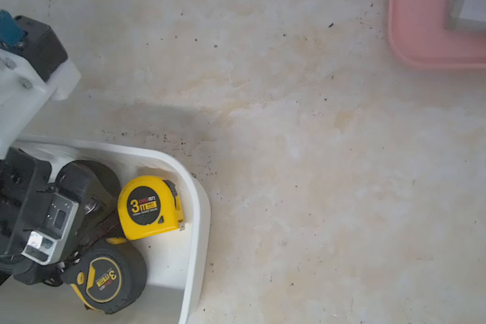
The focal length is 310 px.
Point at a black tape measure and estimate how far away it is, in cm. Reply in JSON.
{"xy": [106, 278], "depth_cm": 27.7}
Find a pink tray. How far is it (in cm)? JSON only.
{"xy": [427, 46], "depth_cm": 27.4}
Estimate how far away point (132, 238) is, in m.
0.286
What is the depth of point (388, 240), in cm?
27.6
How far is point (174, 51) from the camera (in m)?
0.328
